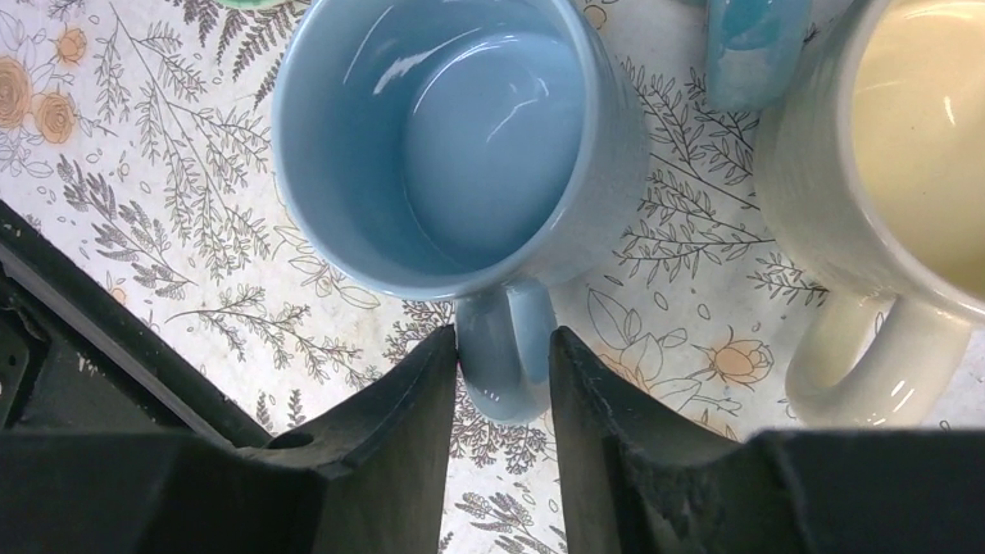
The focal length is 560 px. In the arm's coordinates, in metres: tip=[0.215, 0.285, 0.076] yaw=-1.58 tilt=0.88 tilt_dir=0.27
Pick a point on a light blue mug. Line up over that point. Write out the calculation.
Light blue mug: pixel (459, 132)
Where the gripper would land: (501, 338)
Gap right in the picture ≈ -0.037 m
Gap up in the picture ≈ 0.069 m
Picture right, in the arm's axes = (cos(yaw), sin(yaw)) = (cos(-1.58), sin(-1.58)) = (-0.009, -1.000)
Picture up, in the arm's axes = (-sin(yaw), cos(yaw)) = (1.000, -0.009)
Move = gap right × picture right + gap up × picture up = -0.037 × (-0.009, -1.000) + 0.069 × (1.000, -0.009) = (0.069, 0.036) m
Goal = tip + move = (0.215, 0.285) + (0.069, 0.036) = (0.284, 0.321) m
Length of the move = √(0.069² + 0.036²) = 0.078 m
Lined up to begin with (within 0.02 m)? 0.078 ≥ 0.02, so no
